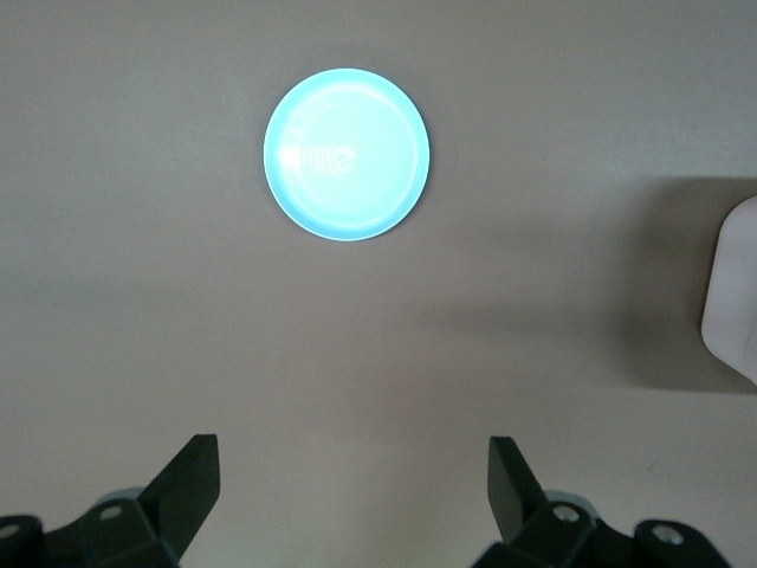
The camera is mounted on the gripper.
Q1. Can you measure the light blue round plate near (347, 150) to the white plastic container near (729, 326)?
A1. 18.0 in

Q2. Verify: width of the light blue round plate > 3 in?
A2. yes

